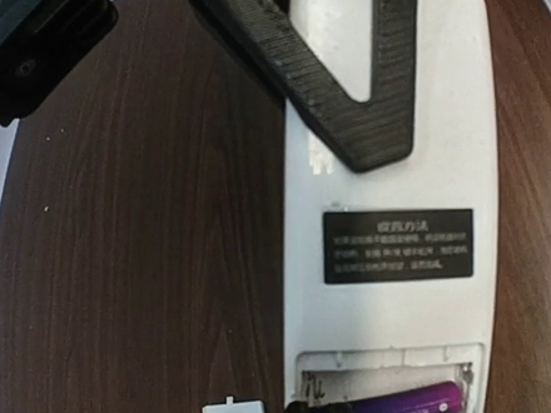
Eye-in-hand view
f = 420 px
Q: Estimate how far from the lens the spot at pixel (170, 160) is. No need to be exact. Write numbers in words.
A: fourteen inches
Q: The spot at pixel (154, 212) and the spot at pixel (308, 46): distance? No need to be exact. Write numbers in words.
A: eleven inches
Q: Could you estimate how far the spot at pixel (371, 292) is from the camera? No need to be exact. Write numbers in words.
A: four inches
